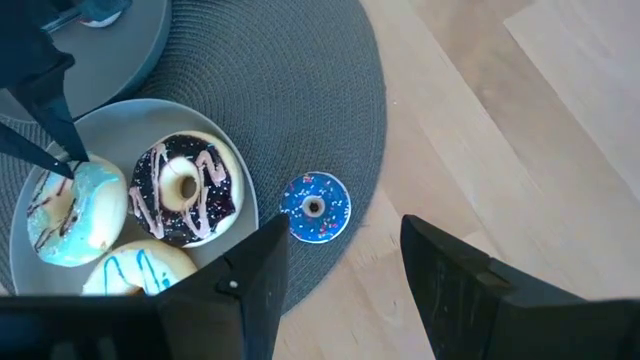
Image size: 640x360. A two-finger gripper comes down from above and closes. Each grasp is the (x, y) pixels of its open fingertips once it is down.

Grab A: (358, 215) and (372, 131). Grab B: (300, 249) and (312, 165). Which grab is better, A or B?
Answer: B

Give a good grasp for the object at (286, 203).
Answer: [[295, 253], [340, 165]]

